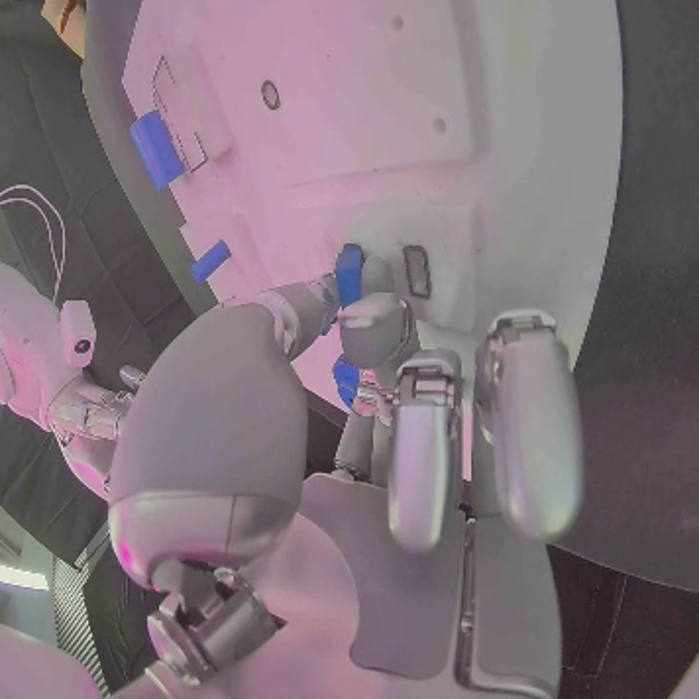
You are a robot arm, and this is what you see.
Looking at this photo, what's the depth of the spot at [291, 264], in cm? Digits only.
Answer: 18.5
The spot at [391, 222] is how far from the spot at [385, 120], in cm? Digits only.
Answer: 3.7
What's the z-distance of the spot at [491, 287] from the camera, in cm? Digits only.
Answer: 10.7
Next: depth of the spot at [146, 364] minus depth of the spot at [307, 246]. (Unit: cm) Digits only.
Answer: 81.3
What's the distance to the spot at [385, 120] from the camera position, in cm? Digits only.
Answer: 8.3
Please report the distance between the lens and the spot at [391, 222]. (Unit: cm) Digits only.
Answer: 11.2
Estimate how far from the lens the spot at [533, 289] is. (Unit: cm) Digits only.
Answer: 9.5
